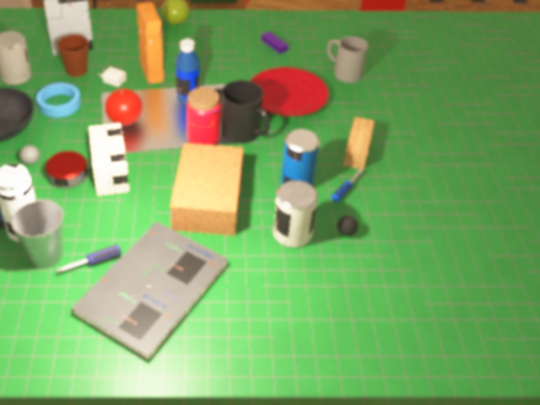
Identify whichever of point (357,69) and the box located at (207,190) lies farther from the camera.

Point (357,69)

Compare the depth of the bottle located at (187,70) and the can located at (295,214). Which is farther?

The bottle

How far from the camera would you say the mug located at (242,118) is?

4.9 feet

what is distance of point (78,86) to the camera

5.4 feet

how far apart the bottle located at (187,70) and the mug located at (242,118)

0.6 feet

